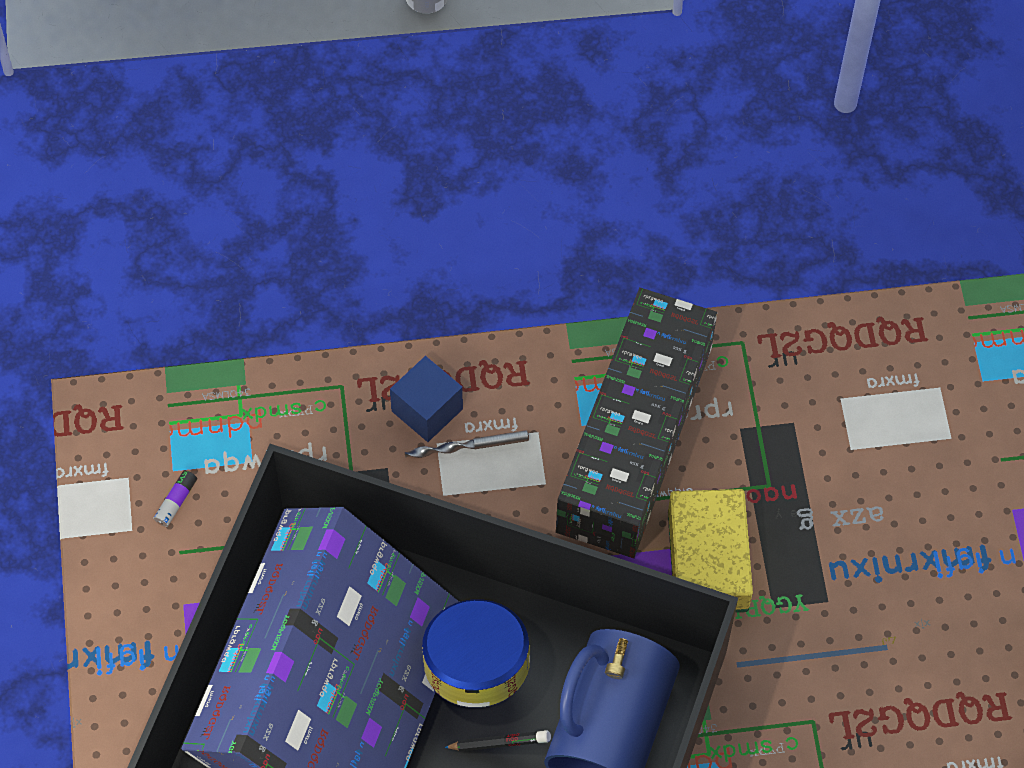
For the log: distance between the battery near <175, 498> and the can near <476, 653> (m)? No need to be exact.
0.3 m.
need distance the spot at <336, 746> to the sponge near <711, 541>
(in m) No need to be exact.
0.4 m.
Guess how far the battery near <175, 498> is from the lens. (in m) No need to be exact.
2.3 m.
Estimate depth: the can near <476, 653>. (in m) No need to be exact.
2.1 m.
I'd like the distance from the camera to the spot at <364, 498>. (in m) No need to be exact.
2.2 m.
